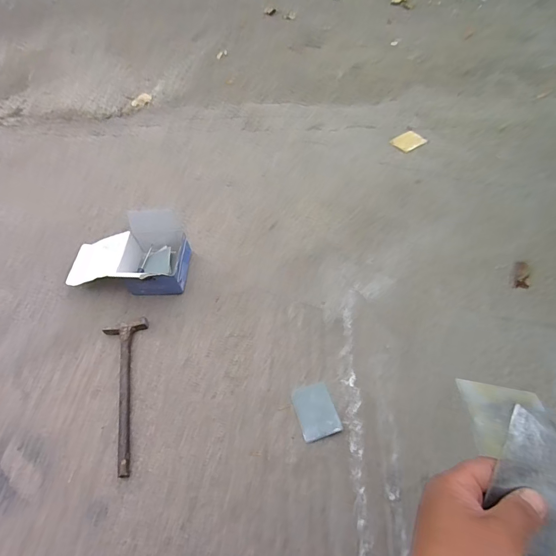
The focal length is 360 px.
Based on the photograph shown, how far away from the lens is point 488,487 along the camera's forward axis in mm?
286

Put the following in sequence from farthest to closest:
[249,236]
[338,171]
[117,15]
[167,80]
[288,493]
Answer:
[117,15], [167,80], [338,171], [249,236], [288,493]

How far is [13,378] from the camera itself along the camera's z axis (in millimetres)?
776

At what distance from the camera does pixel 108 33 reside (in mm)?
1863

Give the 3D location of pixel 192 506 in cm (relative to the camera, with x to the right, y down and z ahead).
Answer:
(-14.4, 38.8, 61.5)

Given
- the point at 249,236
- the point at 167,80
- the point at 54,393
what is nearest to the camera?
the point at 54,393

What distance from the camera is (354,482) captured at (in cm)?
62.6

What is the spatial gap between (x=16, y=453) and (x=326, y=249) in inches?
30.49

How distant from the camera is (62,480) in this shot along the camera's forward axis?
0.65m

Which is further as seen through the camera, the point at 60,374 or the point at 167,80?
the point at 167,80

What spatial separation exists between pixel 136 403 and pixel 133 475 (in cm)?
13.0

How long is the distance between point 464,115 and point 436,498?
4.304ft

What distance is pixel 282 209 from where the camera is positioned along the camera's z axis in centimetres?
100.3

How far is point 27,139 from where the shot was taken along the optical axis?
1330 mm

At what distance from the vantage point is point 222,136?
124.5cm

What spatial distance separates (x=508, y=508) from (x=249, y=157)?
1.09 m

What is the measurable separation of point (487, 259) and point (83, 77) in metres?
1.79

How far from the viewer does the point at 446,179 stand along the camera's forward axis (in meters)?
1.04

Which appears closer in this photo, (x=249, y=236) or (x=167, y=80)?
(x=249, y=236)

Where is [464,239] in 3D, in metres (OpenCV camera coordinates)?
(0.471, -0.098, 0.918)

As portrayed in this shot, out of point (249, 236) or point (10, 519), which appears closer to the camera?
point (10, 519)

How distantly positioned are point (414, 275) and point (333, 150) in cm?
50.5

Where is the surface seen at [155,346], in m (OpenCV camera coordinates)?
(-0.268, 0.150, 0.795)
